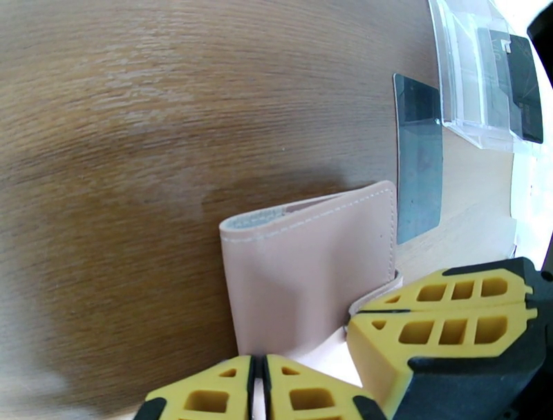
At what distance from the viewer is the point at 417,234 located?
14.3 centimetres

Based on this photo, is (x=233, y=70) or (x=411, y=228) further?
(x=411, y=228)

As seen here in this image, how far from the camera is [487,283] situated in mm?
73

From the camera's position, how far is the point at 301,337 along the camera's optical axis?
88 mm

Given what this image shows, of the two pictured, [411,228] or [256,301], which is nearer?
[256,301]

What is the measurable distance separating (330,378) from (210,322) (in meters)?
0.04

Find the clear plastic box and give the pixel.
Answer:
(476, 76)

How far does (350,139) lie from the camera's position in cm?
10.4

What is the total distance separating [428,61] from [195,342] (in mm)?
180

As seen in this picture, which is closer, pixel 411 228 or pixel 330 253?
pixel 330 253

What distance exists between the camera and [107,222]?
0.223 feet

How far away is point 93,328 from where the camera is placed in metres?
0.07

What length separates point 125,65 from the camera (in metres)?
0.06

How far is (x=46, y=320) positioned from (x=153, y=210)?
48 millimetres

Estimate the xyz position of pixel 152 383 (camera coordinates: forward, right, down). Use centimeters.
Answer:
(8.2, -3.7, 5.7)

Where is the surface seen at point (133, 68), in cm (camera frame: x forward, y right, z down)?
(6.3, -3.4, -3.9)

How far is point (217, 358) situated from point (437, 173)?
0.15 m

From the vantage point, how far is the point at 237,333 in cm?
8.3
